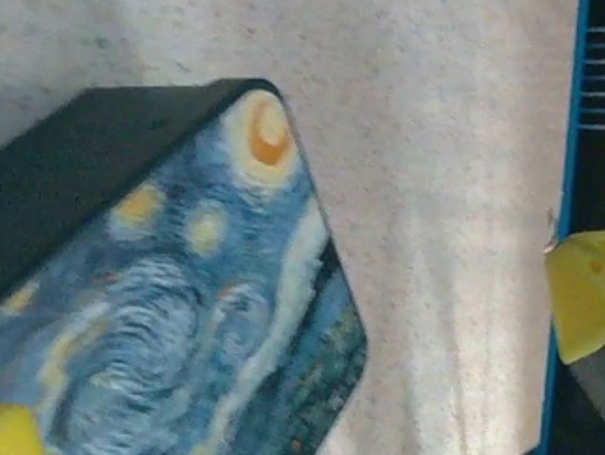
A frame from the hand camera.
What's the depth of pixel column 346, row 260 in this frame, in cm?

40.5

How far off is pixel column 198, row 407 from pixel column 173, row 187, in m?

0.062

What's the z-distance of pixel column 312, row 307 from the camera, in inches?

9.9

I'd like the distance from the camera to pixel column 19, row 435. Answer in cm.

9.4

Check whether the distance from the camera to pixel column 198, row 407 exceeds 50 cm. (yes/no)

no

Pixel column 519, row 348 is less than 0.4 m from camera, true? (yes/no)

no

